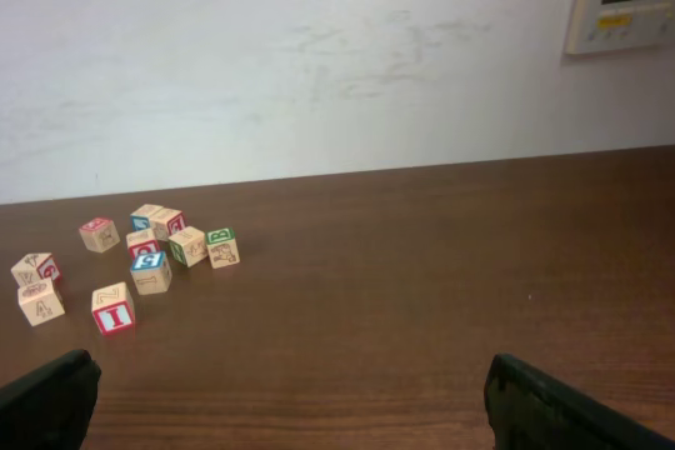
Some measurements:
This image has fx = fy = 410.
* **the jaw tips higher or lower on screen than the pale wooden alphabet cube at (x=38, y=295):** lower
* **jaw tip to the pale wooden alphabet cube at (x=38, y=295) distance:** 15 in
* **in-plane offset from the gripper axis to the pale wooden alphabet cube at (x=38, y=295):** 9 in left, then 6 in down
